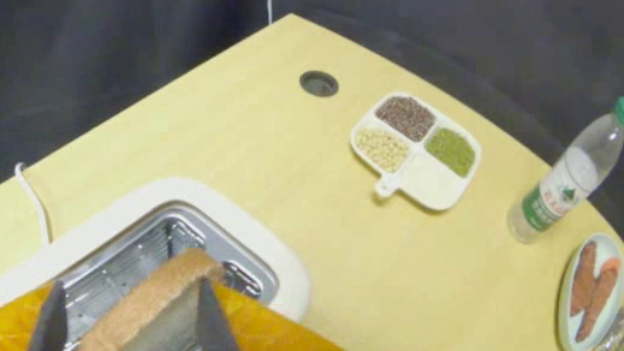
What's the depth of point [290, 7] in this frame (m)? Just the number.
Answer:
0.675
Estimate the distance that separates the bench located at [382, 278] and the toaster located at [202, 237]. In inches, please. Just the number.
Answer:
9.3
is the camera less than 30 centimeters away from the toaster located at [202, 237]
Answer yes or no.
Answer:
Yes
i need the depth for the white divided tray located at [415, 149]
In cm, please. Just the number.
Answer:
46.1
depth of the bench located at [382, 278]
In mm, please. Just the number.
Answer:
376
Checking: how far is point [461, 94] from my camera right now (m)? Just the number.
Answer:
0.672
